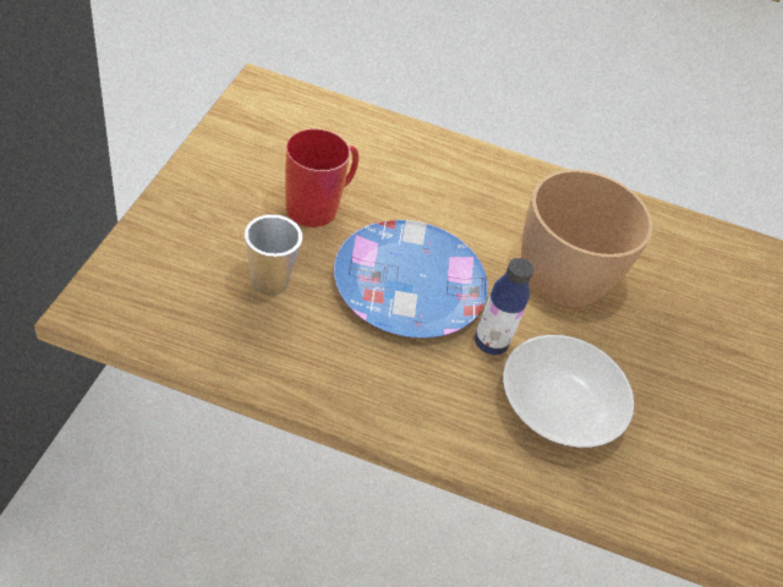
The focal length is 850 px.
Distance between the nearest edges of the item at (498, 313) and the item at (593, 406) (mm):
16
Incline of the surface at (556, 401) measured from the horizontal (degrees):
0
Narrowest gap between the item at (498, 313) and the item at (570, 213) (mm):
73
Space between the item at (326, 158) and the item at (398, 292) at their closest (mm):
43
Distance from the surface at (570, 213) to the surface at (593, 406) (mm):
296
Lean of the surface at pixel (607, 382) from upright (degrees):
46
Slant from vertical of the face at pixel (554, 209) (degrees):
9
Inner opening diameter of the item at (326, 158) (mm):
82
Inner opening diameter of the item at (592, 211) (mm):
151
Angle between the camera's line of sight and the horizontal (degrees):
49
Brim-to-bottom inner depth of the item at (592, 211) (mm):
119
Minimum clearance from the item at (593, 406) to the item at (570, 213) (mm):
72
